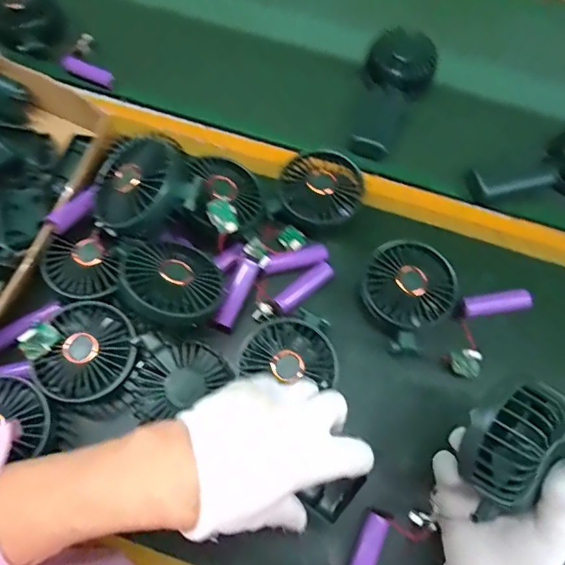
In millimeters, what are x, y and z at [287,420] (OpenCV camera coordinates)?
(3, 88, 290)

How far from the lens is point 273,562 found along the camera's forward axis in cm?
36.8

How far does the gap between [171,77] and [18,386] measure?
43.2cm

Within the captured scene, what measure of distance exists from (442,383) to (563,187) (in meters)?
0.27

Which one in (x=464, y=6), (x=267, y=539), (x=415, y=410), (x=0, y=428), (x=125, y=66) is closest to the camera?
(x=0, y=428)

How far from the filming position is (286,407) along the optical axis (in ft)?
0.97

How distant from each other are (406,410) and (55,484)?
0.982 feet

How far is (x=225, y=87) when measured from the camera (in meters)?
0.62

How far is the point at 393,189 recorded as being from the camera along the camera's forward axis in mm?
475

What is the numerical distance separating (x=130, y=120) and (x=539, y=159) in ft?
1.54

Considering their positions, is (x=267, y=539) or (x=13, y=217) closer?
(x=267, y=539)

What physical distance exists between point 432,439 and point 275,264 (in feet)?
0.71

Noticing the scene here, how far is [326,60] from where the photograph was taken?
1.982ft

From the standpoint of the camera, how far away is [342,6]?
0.73 m

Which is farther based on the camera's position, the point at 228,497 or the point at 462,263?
the point at 462,263

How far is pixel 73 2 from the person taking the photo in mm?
571

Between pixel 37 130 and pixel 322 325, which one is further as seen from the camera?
pixel 37 130

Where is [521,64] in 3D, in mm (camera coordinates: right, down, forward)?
(332, -302, 634)

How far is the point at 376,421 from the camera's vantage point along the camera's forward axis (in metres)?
0.43

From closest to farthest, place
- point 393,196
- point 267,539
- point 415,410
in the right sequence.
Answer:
1. point 267,539
2. point 415,410
3. point 393,196

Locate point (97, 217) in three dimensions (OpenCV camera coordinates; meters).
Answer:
(-0.173, -0.060, 0.427)

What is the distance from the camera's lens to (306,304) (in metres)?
0.47

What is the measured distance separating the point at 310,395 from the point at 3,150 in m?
0.41
